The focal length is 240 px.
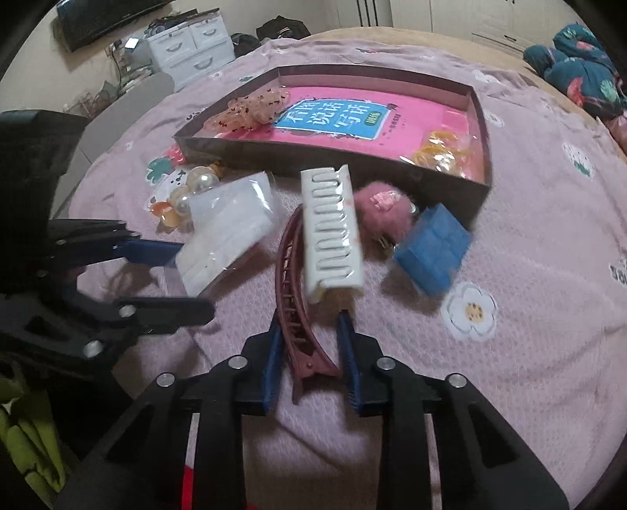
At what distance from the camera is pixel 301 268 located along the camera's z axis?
0.419ft

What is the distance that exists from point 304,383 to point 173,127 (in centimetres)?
44.4

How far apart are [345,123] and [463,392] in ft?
0.821

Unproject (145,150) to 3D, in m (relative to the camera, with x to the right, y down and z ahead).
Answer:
(-0.280, -0.182, 0.307)

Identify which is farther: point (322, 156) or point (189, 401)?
point (322, 156)

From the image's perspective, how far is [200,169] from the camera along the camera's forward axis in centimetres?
17.7

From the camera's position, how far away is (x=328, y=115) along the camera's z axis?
0.237 meters

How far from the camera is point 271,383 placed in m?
0.075

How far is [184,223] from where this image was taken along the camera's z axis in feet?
0.608

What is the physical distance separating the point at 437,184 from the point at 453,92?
8.78 inches

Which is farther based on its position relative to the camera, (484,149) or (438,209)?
(484,149)

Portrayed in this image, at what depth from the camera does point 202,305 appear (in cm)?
11.5

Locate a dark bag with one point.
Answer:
(282,28)

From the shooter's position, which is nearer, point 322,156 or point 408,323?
point 408,323

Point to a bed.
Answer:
[549, 274]

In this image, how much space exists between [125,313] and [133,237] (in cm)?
8.7

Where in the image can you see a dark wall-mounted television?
(105,15)

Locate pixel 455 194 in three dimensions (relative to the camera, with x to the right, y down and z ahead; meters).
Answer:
(0.089, -0.039, 0.126)

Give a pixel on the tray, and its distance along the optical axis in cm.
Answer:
(480,188), 11.3 cm

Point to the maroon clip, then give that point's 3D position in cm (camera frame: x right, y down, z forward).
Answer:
(292, 297), at (-0.9, 2.0, 11.6)

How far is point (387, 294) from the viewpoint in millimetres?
125

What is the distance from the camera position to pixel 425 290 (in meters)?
0.110
